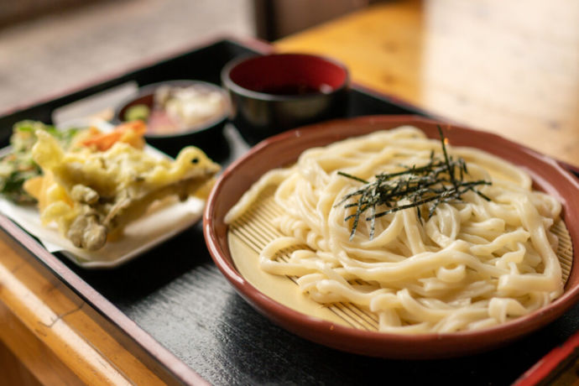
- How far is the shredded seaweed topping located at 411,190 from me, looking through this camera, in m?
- 0.537 meters or so.
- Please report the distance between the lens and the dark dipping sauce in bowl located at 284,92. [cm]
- 71.1 centimeters, roughly.
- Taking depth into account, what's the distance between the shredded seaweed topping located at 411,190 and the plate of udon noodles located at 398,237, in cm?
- Approximately 3.7 centimeters.
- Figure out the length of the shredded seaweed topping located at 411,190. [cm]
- Maybe 10.0 centimeters.
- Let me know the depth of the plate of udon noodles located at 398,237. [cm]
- Approximately 51.8 centimeters.
